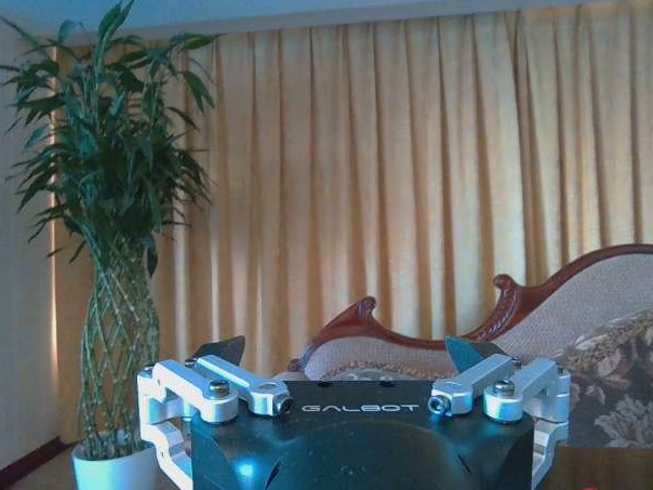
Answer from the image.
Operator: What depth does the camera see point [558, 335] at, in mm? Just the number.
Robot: 1631
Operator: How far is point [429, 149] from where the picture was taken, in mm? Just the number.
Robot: 2298
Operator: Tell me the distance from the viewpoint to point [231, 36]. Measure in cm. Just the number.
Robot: 242.0
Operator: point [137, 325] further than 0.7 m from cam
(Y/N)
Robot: Y
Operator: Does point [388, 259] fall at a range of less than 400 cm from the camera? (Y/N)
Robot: Y
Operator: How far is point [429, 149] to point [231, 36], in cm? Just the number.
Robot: 129.7
